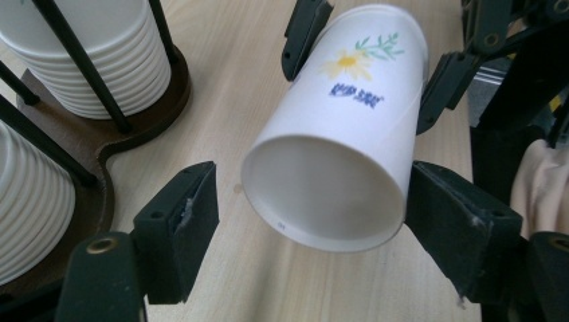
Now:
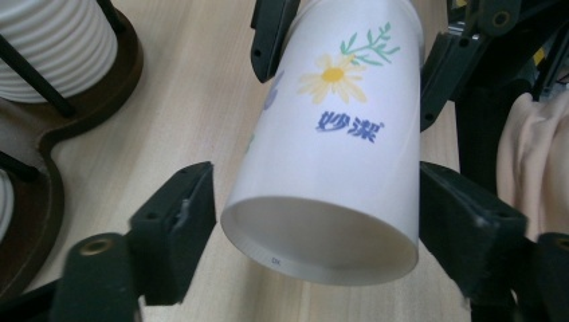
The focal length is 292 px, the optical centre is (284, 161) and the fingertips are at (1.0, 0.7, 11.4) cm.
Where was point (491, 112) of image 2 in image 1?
[506, 154]
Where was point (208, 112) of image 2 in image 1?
[245, 137]
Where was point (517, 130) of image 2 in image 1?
[530, 174]
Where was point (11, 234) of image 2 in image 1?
[68, 234]
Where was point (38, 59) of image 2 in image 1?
[112, 83]
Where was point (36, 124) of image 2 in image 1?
[98, 137]
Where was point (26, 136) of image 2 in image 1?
[89, 147]
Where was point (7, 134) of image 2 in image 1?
[73, 145]
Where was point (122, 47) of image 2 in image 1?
[175, 76]
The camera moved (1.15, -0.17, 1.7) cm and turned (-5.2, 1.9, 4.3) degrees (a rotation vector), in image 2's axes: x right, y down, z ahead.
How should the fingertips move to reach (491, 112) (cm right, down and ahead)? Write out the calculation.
Same point in image 1: (506, 154)
Lens distortion: small
With the camera's turn undone = (506, 154) rotated by (5.2, -1.9, -4.3) degrees = (491, 112)
Shift in x = 491 − 491 = 0 px, too small to triangulate
Depth ≈ 27.4 cm
Right of the camera ≈ 19.6 cm
Down from the camera ≈ -4.7 cm
From the fingertips = (right, down, depth) − fingertips = (19.6, -4.7, 27.4) − (1.0, 0.7, 11.4) = (18.6, -5.4, 16.0) cm
Between the fingers? no
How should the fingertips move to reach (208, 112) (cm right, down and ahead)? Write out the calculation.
Same point in image 1: (245, 137)
Lens distortion: small
With the camera's turn undone = (245, 137) rotated by (5.2, -1.9, -4.3) degrees = (232, 113)
Shift in x = 232 − 208 = 24 px
Pixels from centre = 232 − 284 = -52 px
Depth = (focal length × move right − pixels from centre × move ahead) / shift = (292 × 1.15 − (-52) × 1.7) / 24 = (335.8 − (-88.4)) / 24 = 424.2 / 24 = 17.7 cm
Right of the camera = (x − centre x) × depth / focal length = (208 − 284) × 17.7 / 292 = -4.6 cm
Down from the camera = (y − centre y) × depth / focal length = (112 − 161) × 17.7 / 292 = -3.0 cm
From the fingertips = (right, down, depth) − fingertips = (-4.6, -3.0, 17.7) − (1.0, 0.7, 11.4) = (-5.6, -3.7, 6.3) cm
Between the fingers? no
